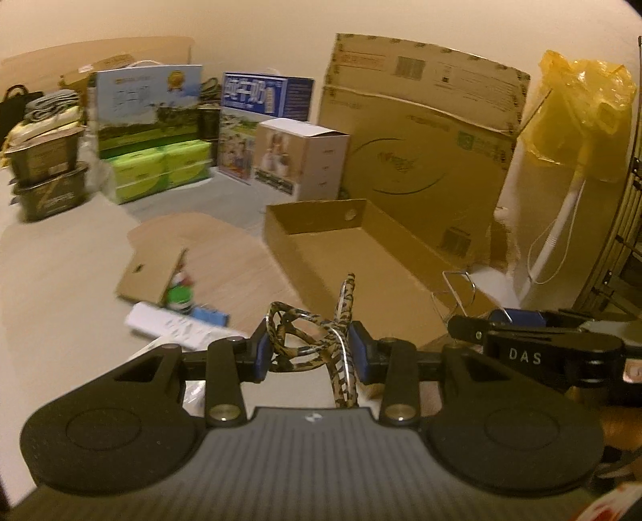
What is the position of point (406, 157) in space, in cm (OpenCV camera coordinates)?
(17.3, -17.8, 51.5)

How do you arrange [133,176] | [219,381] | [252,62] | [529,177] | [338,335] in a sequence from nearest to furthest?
[219,381] < [338,335] < [133,176] < [529,177] < [252,62]

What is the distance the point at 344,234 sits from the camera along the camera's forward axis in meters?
0.573

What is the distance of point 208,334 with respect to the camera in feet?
1.037

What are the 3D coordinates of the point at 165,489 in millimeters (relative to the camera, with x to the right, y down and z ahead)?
(-25, 40, 34)

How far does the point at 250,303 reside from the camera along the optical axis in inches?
15.23

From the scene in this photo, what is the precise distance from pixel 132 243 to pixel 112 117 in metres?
0.307

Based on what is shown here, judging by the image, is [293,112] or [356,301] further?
[293,112]

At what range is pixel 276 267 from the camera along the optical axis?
1.510 ft

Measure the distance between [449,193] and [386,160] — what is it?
0.136 meters

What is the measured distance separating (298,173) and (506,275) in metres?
0.483

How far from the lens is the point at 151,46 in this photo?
1.276 m

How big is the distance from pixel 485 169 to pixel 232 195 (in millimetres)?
528

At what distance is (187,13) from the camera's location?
133.9 centimetres

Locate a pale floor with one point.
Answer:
[52,289]

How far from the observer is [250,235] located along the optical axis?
529 mm

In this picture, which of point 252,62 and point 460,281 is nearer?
point 460,281

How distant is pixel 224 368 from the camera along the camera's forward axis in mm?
81
